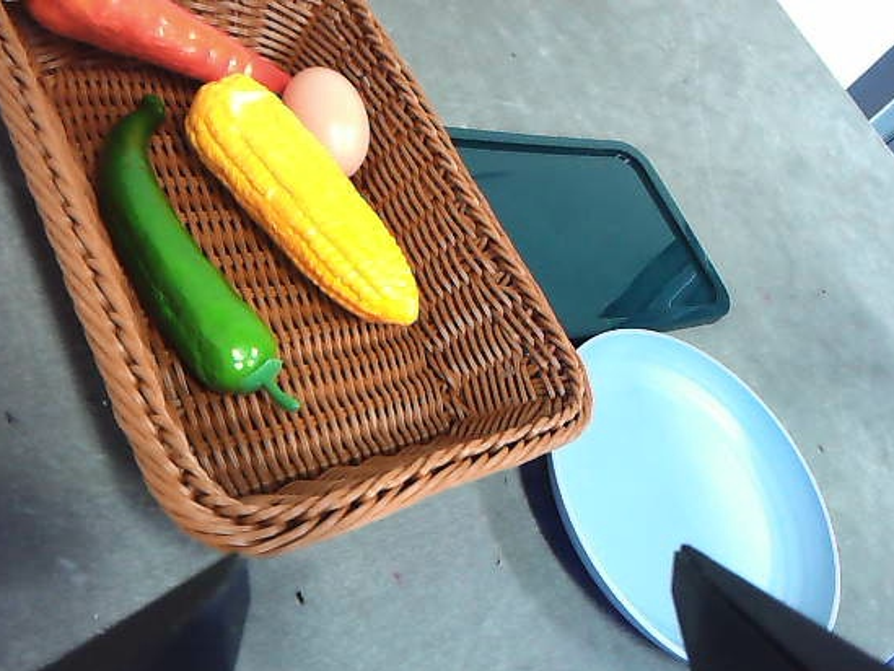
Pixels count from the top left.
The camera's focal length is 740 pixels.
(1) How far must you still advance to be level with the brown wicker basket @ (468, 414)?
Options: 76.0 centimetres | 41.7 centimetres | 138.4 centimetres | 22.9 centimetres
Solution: 22.9 centimetres
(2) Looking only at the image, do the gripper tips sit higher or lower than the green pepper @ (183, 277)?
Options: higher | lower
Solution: lower
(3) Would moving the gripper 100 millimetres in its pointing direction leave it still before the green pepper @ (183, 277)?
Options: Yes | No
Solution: Yes
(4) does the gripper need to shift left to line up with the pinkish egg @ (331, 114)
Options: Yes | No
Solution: Yes
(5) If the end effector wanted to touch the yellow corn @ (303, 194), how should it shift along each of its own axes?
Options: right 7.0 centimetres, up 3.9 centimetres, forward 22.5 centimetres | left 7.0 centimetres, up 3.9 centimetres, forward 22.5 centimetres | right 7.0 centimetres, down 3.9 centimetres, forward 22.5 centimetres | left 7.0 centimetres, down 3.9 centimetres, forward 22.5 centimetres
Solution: left 7.0 centimetres, up 3.9 centimetres, forward 22.5 centimetres
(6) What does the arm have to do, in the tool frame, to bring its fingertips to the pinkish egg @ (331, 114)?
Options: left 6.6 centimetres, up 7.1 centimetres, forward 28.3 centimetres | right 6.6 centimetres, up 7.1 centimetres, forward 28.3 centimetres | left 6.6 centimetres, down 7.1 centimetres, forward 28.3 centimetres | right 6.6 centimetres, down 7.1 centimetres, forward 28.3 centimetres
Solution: left 6.6 centimetres, up 7.1 centimetres, forward 28.3 centimetres
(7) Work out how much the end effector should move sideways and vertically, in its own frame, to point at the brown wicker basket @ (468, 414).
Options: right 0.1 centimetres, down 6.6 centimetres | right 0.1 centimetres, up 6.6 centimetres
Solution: right 0.1 centimetres, down 6.6 centimetres
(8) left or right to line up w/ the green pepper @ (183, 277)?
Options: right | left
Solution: left
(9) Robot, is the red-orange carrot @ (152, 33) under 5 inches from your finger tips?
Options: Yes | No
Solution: No
